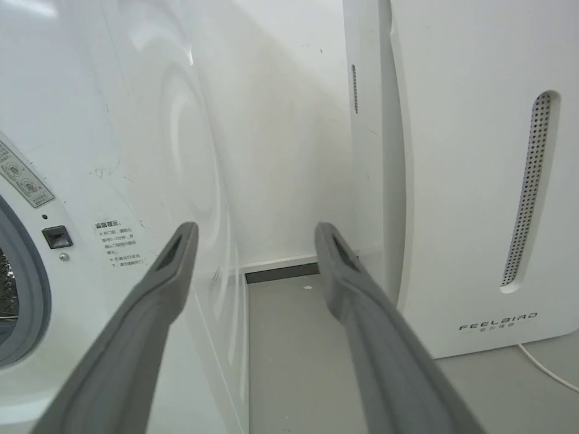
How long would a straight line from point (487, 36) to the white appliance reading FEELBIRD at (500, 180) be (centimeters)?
~18.8 centimeters
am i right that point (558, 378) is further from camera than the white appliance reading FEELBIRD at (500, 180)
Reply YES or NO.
YES
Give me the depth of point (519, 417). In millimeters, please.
~532 millimeters
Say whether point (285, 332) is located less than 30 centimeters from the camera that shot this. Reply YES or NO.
NO
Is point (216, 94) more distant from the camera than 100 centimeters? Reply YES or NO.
NO
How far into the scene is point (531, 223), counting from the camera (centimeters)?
~49.1 centimeters
